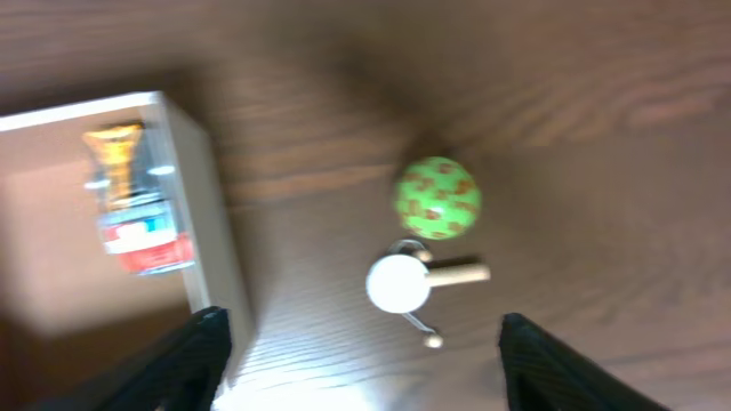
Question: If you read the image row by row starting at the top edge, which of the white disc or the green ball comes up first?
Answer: the green ball

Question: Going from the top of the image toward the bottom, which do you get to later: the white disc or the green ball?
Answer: the white disc

